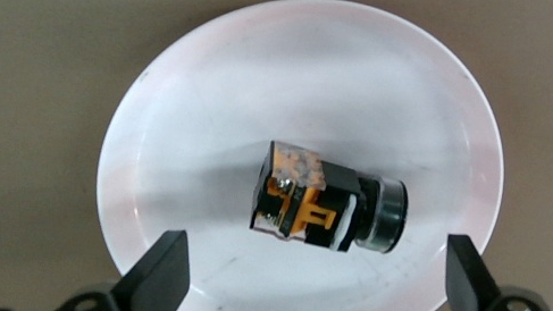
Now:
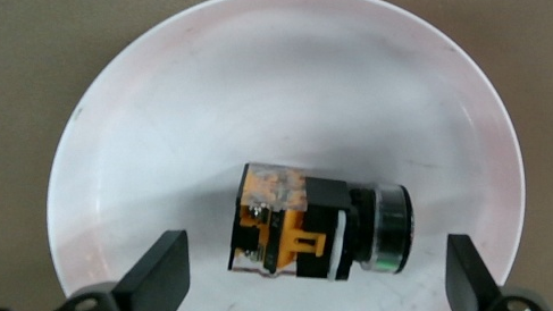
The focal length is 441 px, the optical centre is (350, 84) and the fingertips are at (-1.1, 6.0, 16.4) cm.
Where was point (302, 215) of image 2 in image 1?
[319, 192]
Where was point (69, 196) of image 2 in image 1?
[119, 146]
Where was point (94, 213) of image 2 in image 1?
[136, 162]
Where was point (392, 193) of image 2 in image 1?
[393, 186]
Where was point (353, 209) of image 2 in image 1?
[362, 195]
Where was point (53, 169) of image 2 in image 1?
[112, 121]
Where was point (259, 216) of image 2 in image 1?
[284, 188]
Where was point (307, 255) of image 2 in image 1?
[317, 227]
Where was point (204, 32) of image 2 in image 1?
[260, 24]
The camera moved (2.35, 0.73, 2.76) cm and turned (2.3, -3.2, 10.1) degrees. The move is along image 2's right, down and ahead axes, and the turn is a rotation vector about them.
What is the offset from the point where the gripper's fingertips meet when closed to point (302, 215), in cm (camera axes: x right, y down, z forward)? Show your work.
Match in image 1: (319, 192)
Lens distortion: small
With the camera's turn undone = (319, 192) rotated by (-2.3, 3.2, -10.1) degrees = (365, 212)
Parallax in x = 365 − 302 = 63 px
Pixels from centre = 365 − 350 = 15 px
Depth = (focal length × move right − pixels from centre × move ahead) / parallax = (441 × 2.35 − 15 × 2.76) / 63 = (1036.35 − 41.4) / 63 = 994.95 / 63 = 15.8 cm
Right of the camera = (x − centre x) × depth / focal length = (302 − 350) × 15.8 / 441 = -1.7 cm
Down from the camera = (y − centre y) × depth / focal length = (215 − 84) × 15.8 / 441 = 4.7 cm
From the fingertips = (right, down, depth) − fingertips = (-1.7, 4.7, 15.8) − (-1.1, 6.0, 16.4) = (-0.6, -1.3, -0.6) cm
Between the fingers? maybe
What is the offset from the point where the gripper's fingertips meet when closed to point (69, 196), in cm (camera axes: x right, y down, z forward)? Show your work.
Match in image 1: (119, 146)
Lens distortion: small
With the camera's turn undone = (119, 146) rotated by (-2.3, 3.2, -10.1) degrees = (163, 199)
Parallax in x = 163 − 69 = 94 px
Pixels from centre = 163 − 350 = -187 px
Depth = (focal length × move right − pixels from centre × move ahead) / parallax = (441 × 2.35 − (-187) × 2.76) / 94 = (1036.35 − (-516.12)) / 94 = 1552.47 / 94 = 16.5 cm
Right of the camera = (x − centre x) × depth / focal length = (69 − 350) × 16.5 / 441 = -10.5 cm
Down from the camera = (y − centre y) × depth / focal length = (196 − 84) × 16.5 / 441 = 4.2 cm
From the fingertips = (right, down, depth) − fingertips = (-10.5, 4.2, 16.5) − (-1.1, 6.0, 16.4) = (-9.4, -1.8, 0.1) cm
Between the fingers? no
